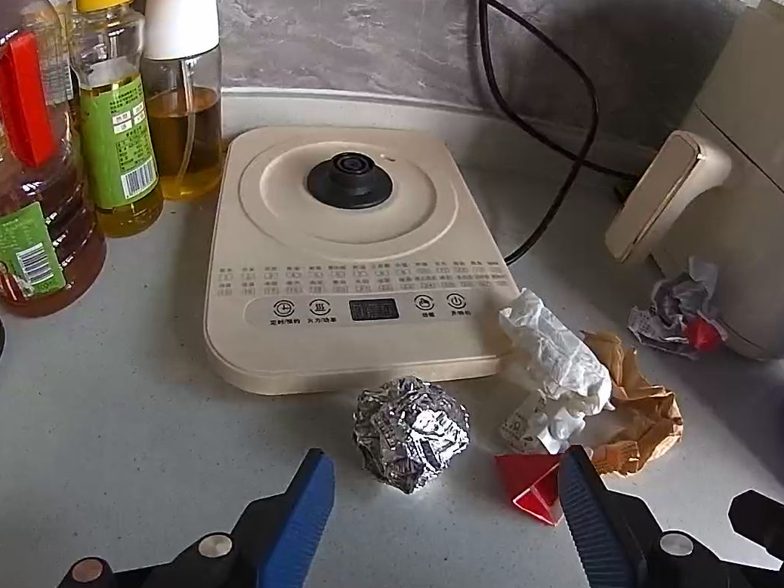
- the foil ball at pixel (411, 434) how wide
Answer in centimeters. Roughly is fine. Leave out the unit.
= 5
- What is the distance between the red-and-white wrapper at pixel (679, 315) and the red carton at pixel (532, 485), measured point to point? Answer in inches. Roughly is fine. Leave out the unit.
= 6
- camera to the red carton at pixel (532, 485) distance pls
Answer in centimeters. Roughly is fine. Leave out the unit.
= 21
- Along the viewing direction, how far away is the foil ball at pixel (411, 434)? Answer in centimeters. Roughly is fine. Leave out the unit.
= 18
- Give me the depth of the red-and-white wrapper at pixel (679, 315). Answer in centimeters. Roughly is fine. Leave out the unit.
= 27
